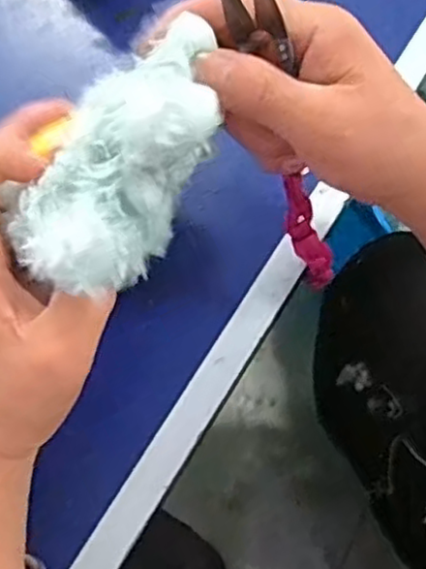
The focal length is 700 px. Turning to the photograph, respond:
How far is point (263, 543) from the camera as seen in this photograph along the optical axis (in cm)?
85.0

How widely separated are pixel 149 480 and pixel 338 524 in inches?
22.65

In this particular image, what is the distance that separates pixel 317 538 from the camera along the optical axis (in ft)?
2.811

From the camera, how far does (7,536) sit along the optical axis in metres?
0.311

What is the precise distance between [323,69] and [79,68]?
209mm

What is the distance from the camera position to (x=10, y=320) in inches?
11.11

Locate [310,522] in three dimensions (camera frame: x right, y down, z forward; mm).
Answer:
(117, 281, 862)

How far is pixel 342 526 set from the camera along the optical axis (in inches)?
33.92

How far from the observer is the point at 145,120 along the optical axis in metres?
0.249

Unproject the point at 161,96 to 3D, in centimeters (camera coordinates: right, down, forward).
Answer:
(-1.9, -7.0, 25.5)

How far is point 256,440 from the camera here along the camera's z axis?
34.62 inches

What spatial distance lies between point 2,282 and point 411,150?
176 mm

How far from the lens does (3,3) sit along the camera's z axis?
447mm

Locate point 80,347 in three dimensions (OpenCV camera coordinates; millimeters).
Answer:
(-52, 24, 284)

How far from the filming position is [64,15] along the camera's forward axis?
44.5 centimetres
